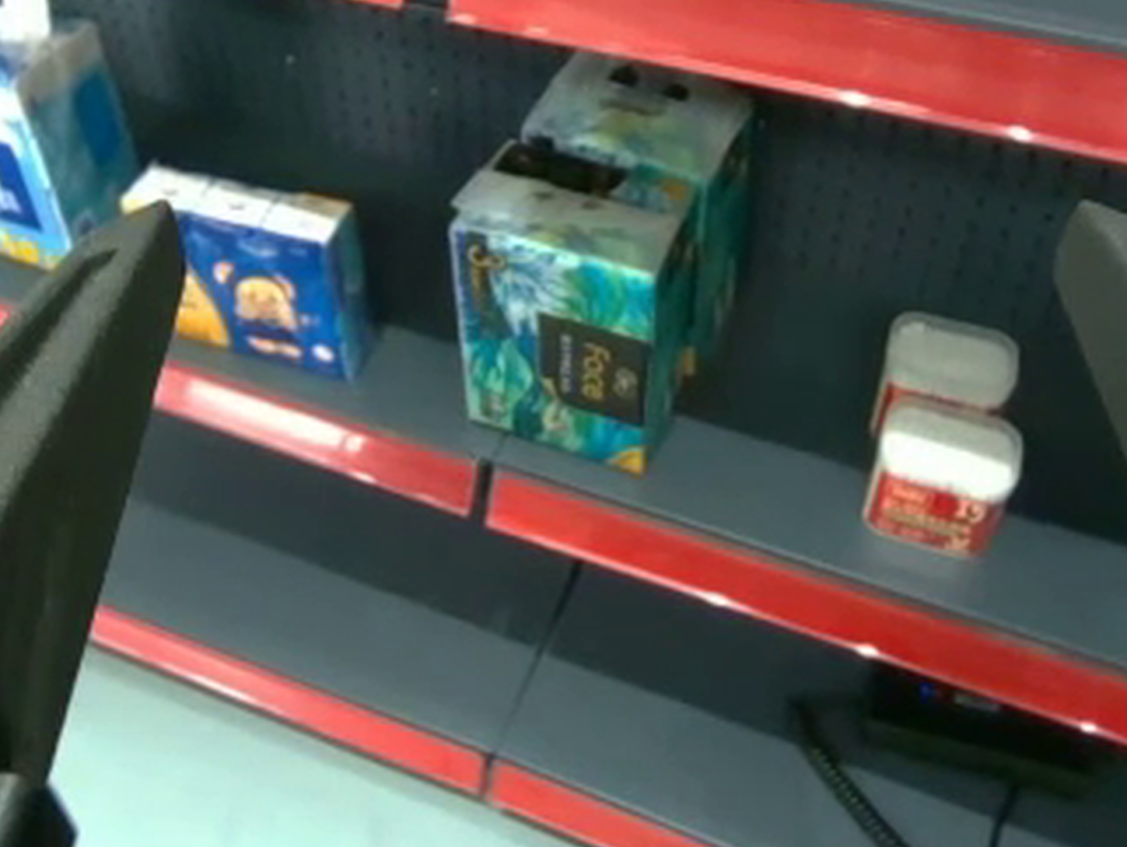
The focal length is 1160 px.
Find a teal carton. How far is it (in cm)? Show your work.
Pixel: (568, 257)
Edge pixels: (457, 282), (684, 328)
Size in the image = √((684 − 457)² + (328 − 282)²) = 232 px
Actual size ≈ 14.1 cm
Distance = focal length × actual size ÷ size in the image = 1160 × 14.1 ÷ 232 = 70.5 cm
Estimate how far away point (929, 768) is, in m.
0.973
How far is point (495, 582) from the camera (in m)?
1.080
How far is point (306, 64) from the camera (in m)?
0.912
